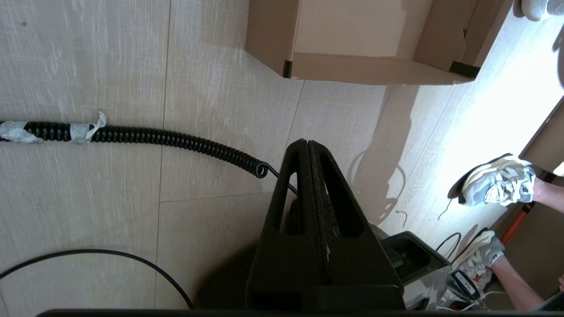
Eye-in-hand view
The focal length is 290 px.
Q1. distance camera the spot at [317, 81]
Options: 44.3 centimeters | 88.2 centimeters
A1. 44.3 centimeters

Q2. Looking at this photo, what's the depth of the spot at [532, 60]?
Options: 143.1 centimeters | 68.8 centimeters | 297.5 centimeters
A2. 68.8 centimeters

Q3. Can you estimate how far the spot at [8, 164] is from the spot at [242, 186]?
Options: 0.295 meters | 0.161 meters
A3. 0.295 meters

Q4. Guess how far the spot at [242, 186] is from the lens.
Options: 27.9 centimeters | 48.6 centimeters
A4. 48.6 centimeters

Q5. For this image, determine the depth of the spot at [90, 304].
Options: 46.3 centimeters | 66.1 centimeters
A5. 46.3 centimeters

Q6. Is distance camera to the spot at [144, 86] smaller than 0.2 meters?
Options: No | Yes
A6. No

